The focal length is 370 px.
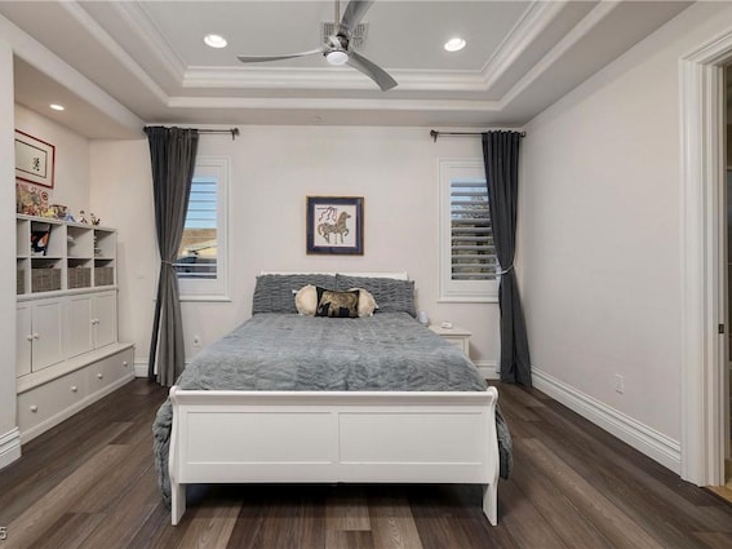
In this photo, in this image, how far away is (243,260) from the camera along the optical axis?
3957 millimetres

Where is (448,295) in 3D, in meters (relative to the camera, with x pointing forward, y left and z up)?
(4.12, -0.90, -0.23)

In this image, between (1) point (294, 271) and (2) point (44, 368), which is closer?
(2) point (44, 368)

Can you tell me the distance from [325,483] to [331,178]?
9.90ft

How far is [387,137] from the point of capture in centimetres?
405

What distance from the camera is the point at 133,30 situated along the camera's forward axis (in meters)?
2.46

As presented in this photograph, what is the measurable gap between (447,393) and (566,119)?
2.87m

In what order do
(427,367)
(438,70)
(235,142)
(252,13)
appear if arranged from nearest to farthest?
(427,367) → (252,13) → (438,70) → (235,142)

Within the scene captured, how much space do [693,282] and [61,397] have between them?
14.2ft

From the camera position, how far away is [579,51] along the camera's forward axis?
105 inches

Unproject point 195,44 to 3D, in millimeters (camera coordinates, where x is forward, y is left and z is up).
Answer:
(2845, 1355, 1822)

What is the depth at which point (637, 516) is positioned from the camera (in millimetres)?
1856

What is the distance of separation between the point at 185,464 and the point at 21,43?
2840mm

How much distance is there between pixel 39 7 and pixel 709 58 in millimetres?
3825

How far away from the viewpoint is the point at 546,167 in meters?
3.66

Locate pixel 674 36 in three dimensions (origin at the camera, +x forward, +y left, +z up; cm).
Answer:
(230, -184, 142)

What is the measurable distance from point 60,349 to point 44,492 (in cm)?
143

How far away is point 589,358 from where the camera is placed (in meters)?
3.08

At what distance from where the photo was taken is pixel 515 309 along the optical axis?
3.97m

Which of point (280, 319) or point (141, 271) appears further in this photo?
point (141, 271)

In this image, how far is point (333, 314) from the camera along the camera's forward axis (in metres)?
3.29

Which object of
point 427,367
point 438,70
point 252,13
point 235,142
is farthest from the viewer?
point 235,142

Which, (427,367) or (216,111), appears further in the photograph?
(216,111)
